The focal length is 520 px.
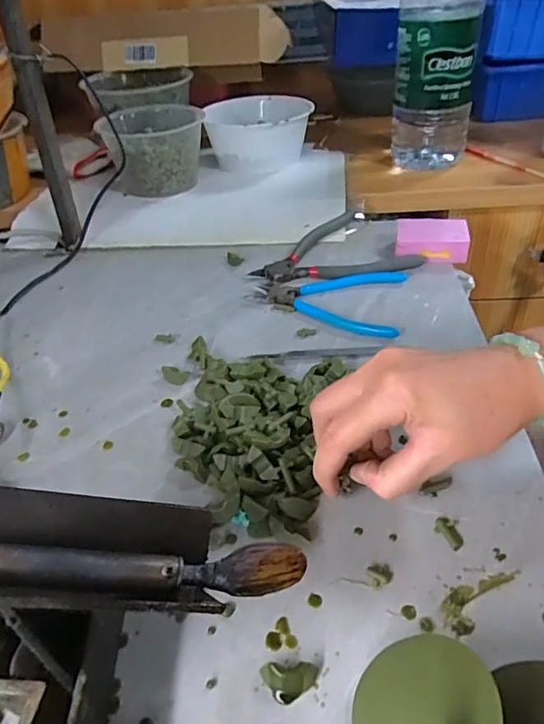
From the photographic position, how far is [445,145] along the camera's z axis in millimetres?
770

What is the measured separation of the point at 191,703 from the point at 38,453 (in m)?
0.212

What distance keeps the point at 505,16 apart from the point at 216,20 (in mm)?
466

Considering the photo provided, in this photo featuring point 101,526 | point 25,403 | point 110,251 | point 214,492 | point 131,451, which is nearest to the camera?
point 101,526

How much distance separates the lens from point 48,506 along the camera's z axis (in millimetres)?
225

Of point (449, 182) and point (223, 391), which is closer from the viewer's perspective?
point (223, 391)

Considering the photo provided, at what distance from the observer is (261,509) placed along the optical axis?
30.7 cm

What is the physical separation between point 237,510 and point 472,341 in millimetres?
251

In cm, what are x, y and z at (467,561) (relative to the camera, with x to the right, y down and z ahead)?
(10.9, 11.1, 28.8)

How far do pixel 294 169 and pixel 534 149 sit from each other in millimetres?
350

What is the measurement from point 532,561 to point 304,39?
1131 millimetres

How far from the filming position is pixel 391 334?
17.59 inches

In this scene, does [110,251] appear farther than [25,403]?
Yes

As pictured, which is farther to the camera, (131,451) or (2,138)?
(2,138)

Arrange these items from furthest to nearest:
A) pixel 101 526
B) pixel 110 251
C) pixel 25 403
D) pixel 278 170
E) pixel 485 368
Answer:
pixel 278 170
pixel 110 251
pixel 25 403
pixel 485 368
pixel 101 526

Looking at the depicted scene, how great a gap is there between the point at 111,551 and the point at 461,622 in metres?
0.177

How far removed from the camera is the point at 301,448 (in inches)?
13.84

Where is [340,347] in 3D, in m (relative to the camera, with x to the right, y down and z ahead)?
(0.058, -0.012, 0.443)

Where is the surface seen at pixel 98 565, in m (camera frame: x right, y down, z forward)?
(-0.072, 0.084, 0.215)

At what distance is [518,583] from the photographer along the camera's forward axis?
0.277 metres

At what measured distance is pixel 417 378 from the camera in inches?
10.93

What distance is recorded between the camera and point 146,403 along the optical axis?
41.4cm

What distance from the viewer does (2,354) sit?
0.473m
